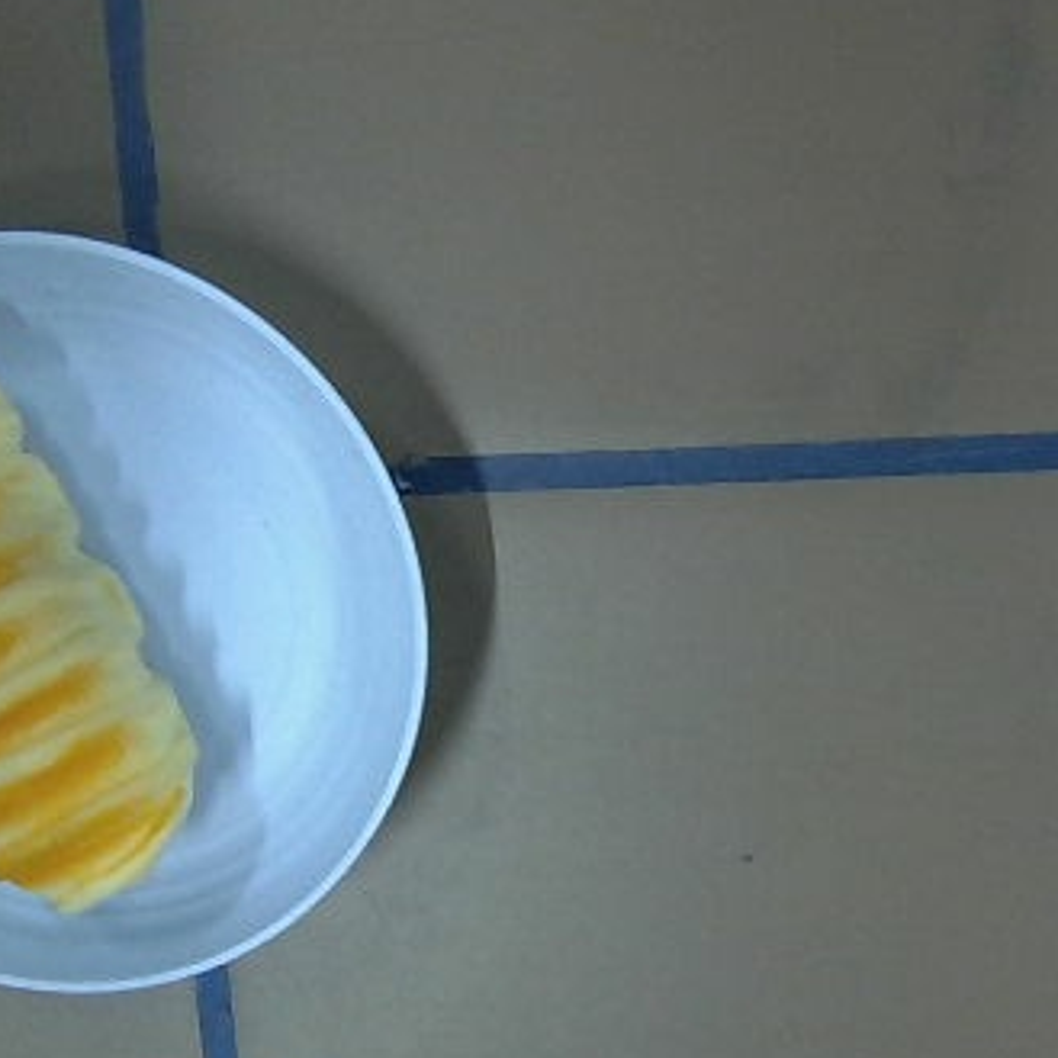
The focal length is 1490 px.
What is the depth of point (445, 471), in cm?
39.4
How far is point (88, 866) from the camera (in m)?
0.377
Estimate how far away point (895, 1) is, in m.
0.362
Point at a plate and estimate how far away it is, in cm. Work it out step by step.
Position in the image: (223, 480)
Endpoints: (48, 236), (48, 988)
Apparent span = 988 - 236 = 752 px
Real span: about 19.7 cm
Depth = focal length * real span / apparent span = 1490 * 19.7 / 752 = 39.0 cm
